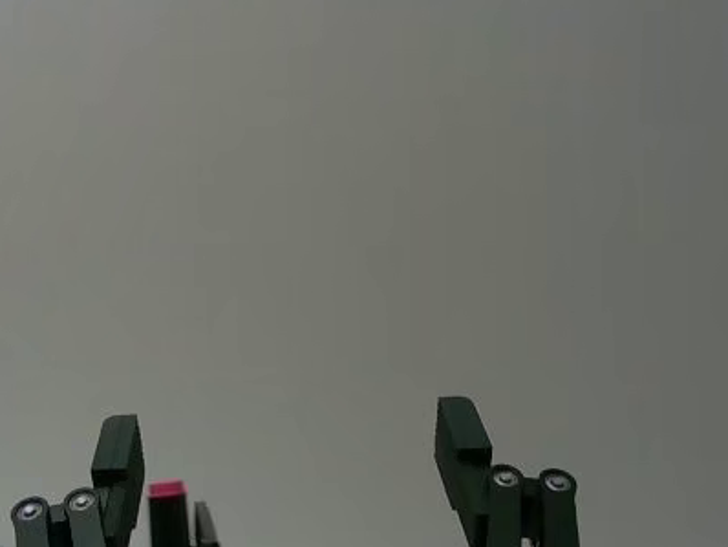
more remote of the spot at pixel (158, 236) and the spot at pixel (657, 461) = the spot at pixel (158, 236)
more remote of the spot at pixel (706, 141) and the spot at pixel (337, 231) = the spot at pixel (337, 231)
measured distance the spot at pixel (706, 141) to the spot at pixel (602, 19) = 63 mm
